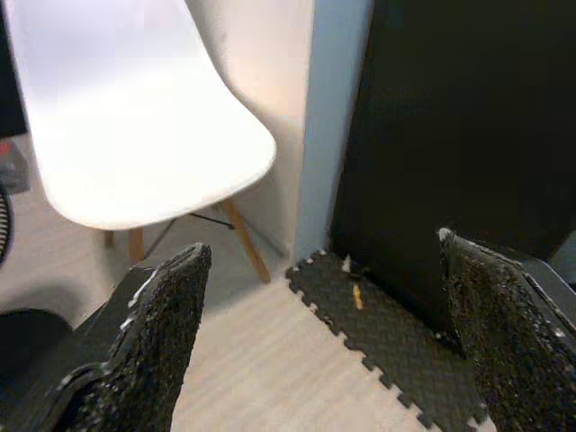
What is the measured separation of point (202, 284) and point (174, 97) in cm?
87.6

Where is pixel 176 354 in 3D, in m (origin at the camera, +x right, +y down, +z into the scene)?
(-0.026, 0.031, 0.082)

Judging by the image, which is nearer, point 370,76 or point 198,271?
point 198,271

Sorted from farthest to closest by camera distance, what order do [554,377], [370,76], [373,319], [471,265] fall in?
[373,319] → [370,76] → [471,265] → [554,377]

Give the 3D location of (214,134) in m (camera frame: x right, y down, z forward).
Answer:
(-0.174, -0.183, 0.815)

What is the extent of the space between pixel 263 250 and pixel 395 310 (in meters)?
0.428

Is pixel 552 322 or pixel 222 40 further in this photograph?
pixel 222 40

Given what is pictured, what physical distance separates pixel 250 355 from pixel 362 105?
2.129 feet

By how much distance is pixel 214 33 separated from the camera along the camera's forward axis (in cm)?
84.5

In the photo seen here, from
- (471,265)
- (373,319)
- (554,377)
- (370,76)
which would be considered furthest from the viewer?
(373,319)

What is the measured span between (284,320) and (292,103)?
559 millimetres

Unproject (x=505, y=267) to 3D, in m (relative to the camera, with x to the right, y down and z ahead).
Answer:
(0.044, 0.011, 0.076)

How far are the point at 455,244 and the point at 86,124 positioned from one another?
89.3 cm

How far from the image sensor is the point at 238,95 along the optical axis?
2.908ft

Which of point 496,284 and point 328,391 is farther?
point 328,391

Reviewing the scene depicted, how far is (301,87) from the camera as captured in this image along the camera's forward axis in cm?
73.5

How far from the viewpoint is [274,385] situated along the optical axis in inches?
33.89

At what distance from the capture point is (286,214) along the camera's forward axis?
3.161ft

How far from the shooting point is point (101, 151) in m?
0.765

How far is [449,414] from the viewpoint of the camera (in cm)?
80.4

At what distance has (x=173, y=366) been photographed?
81 mm

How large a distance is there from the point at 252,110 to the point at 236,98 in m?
0.059

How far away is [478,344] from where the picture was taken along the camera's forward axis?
8.4 cm
